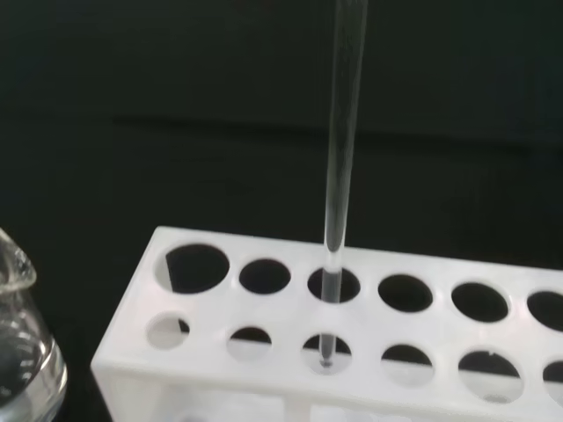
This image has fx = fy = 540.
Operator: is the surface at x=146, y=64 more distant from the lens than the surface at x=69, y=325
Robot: yes
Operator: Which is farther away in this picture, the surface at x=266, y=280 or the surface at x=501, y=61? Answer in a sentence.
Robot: Measured from the camera, the farther of the surface at x=266, y=280 and the surface at x=501, y=61 is the surface at x=501, y=61.
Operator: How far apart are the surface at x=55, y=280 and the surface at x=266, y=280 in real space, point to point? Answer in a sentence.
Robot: The surface at x=55, y=280 and the surface at x=266, y=280 sit about 16.7cm from each other.
